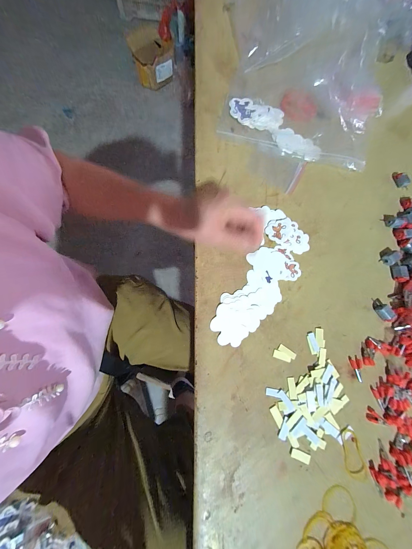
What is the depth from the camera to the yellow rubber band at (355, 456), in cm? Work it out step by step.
Edge pixels: (344, 428), (360, 479)
Real size across the view ≈ 7.4 cm
Size in the image = sqrt((360 - 344)^2 + (479 - 428)^2) = 53 px
Focal length ≈ 190 px
Depth = focal length * real size / size in the image = 190 * 7.4 / 53 = 26.5 cm
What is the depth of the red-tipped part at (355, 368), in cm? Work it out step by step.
Edge pixels: (353, 357), (361, 382)
Real size across the view ≈ 4.2 cm
Size in the image = sqrt((361 - 353)^2 + (382 - 357)^2) = 26 px
Depth = focal length * real size / size in the image = 190 * 4.2 / 26 = 30.7 cm
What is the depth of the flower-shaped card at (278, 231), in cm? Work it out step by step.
Edge pixels: (265, 231), (294, 231)
Real size across the view ≈ 5.2 cm
Size in the image = 294 - 265 = 29 px
Depth = focal length * real size / size in the image = 190 * 5.2 / 29 = 34.1 cm
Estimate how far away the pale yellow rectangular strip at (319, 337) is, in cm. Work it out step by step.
Edge pixels: (318, 327), (321, 347)
Real size across the view ≈ 3.2 cm
Size in the image = sqrt((321 - 318)^2 + (347 - 327)^2) = 20 px
Depth = focal length * real size / size in the image = 190 * 3.2 / 20 = 30.4 cm
